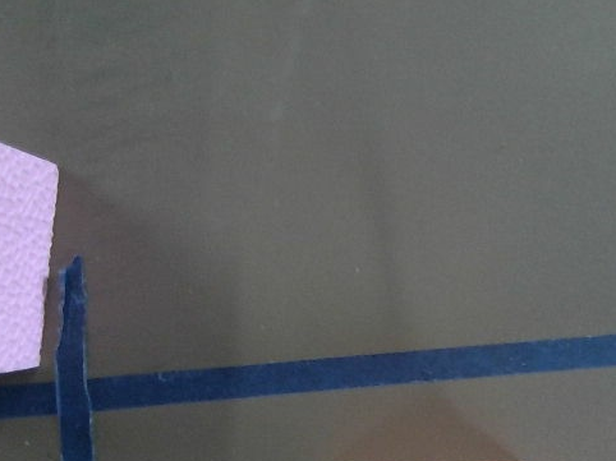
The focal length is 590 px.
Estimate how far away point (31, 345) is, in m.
0.168
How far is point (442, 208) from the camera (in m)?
0.179
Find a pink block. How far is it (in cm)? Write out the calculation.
Position in the image: (21, 180)
Endpoints: (21, 152), (21, 368)
Size in pixels = 368 - 152 = 216 px
Physical size ≈ 5.9 cm
Distance = focal length · physical size / size in pixels = 590 · 5.9 / 216 = 16.1 cm
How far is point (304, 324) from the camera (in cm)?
17.6
